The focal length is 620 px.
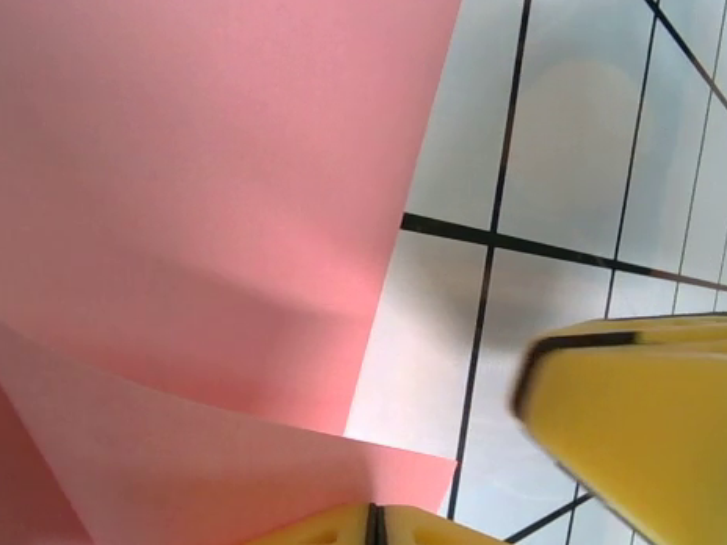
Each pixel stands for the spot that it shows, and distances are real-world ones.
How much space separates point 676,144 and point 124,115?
270mm

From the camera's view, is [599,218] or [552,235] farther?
[599,218]

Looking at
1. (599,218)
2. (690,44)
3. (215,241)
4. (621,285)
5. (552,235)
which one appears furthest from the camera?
(690,44)

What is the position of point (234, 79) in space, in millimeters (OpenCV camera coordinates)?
(-21, -32, 103)

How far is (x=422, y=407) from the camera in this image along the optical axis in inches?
6.17

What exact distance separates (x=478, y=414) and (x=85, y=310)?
0.400ft

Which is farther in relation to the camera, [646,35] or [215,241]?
[646,35]

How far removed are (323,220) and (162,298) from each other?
37 millimetres

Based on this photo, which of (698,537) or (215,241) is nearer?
(698,537)

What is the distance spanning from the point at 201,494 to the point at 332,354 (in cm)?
4.5

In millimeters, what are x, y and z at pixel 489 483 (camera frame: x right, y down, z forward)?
(39, 66, 190)

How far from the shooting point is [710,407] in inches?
3.37

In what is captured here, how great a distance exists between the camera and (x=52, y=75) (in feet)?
0.270

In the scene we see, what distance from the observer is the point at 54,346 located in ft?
0.282

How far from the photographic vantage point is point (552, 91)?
188 millimetres

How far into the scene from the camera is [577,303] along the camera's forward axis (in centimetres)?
22.5

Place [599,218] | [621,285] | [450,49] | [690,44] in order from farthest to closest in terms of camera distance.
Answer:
[690,44] → [621,285] → [599,218] → [450,49]

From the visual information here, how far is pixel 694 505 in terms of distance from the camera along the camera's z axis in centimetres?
8.4

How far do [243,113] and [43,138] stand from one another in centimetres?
3.3

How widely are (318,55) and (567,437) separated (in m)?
0.080

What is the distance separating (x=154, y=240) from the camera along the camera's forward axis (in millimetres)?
96

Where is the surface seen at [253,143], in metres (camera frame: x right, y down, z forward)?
(-0.019, -0.022, 0.108)

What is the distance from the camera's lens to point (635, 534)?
0.329m
